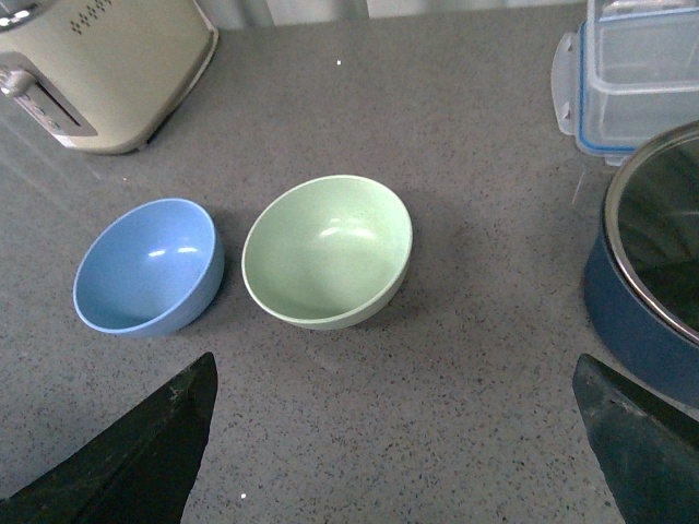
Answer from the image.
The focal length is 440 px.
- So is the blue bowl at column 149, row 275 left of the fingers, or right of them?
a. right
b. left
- b
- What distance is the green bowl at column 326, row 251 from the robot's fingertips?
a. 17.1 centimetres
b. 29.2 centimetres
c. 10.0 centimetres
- b
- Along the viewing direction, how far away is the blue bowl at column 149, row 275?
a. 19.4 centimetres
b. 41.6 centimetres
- b
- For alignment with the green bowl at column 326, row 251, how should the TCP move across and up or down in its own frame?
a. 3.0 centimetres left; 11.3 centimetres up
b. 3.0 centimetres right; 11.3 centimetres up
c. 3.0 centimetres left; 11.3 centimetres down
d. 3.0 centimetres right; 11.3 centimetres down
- c
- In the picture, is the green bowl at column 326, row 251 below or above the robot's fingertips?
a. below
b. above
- b
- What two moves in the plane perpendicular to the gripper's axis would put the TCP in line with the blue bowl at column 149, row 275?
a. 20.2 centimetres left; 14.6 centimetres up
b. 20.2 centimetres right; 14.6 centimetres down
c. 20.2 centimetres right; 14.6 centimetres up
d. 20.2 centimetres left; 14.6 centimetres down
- d
